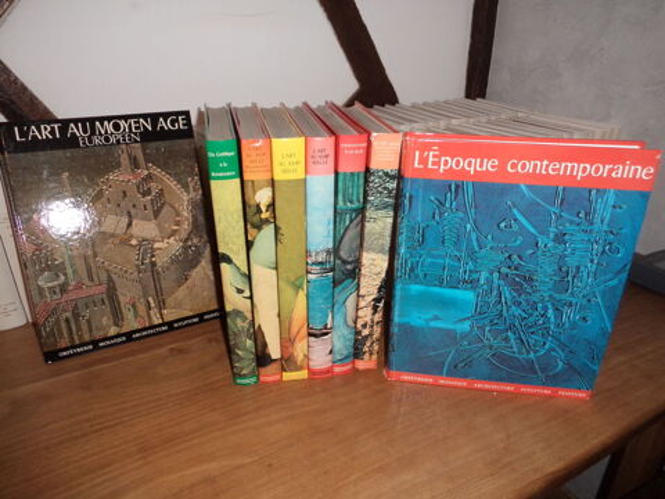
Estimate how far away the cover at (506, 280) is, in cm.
56.0
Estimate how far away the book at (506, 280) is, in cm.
56.0
